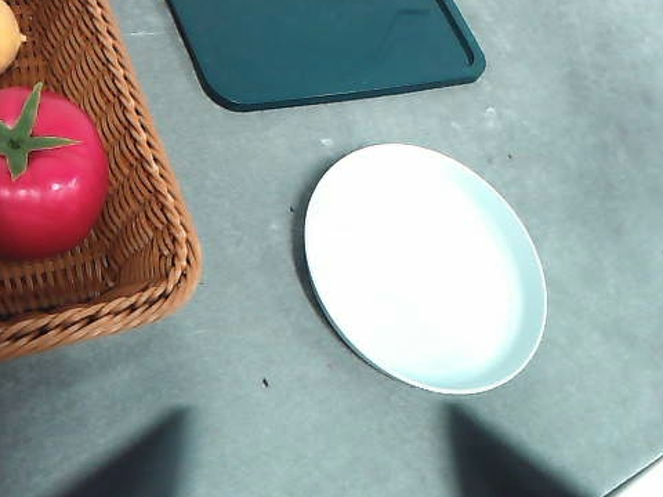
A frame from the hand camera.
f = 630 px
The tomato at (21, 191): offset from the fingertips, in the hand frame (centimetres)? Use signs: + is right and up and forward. [-13.2, 0.6, 16.7]
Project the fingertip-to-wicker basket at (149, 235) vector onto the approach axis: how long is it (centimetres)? 20.5
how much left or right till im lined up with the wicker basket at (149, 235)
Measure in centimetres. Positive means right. -8.8
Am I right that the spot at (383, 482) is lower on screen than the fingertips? yes
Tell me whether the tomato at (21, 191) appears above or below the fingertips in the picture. above
